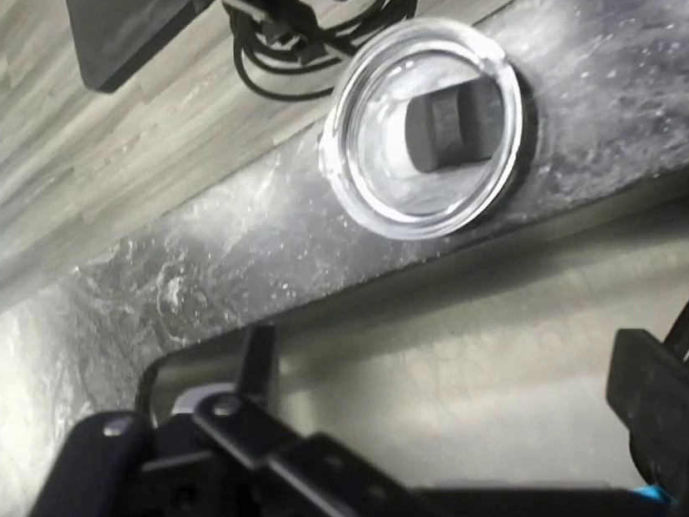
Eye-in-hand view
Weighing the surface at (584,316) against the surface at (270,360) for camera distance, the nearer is the surface at (270,360).
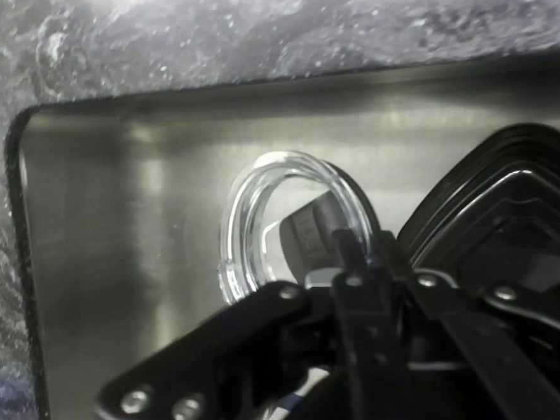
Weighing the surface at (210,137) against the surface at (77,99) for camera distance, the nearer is the surface at (77,99).
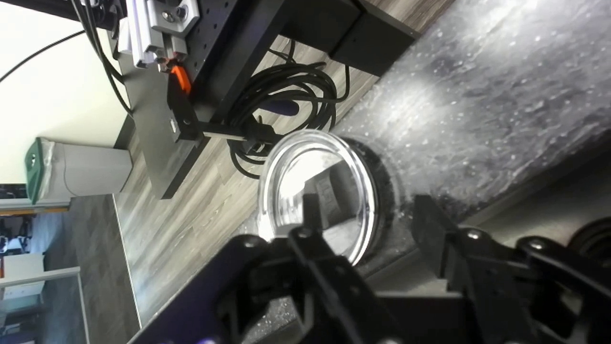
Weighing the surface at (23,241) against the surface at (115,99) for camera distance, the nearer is the surface at (115,99).
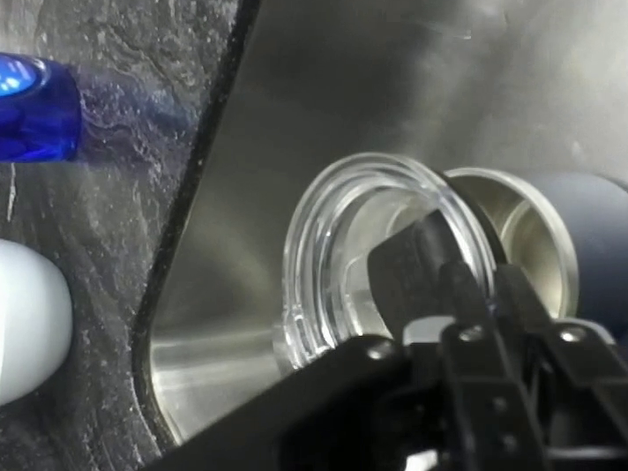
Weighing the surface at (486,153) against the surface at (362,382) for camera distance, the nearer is the surface at (362,382).
